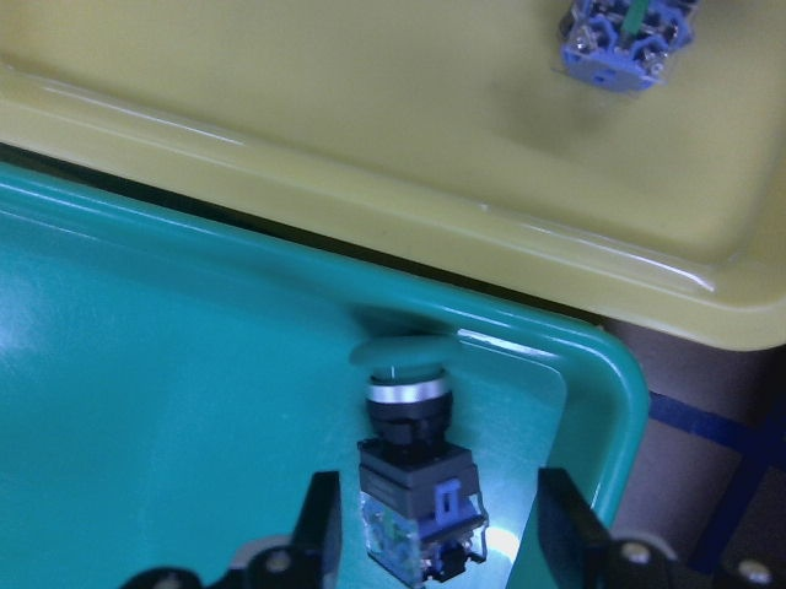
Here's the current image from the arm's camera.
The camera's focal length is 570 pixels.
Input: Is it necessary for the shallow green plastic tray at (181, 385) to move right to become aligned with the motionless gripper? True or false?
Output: True
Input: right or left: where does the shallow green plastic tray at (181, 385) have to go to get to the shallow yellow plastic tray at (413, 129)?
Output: Right
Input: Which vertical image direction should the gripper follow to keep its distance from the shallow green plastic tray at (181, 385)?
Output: Down
